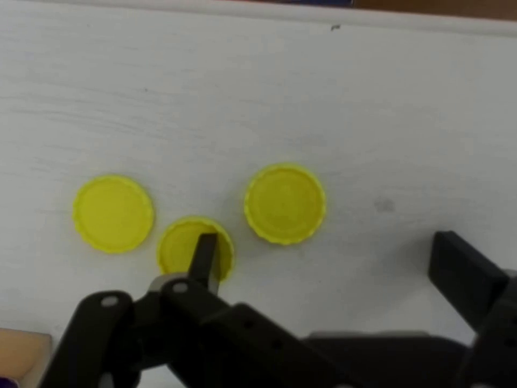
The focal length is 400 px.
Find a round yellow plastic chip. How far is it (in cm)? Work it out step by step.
Location: (111, 209)
Opposite edges: (90, 181), (136, 245)
Span in the image = √((136 − 90)² + (245 − 181)²) = 79 px
Real span ≈ 3.1 cm
Depth = focal length × real span ÷ span in the image = 400 × 3.1 ÷ 79 = 15.7 cm
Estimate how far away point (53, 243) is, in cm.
16.6
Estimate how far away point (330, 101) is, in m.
0.15
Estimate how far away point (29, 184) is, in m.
0.16
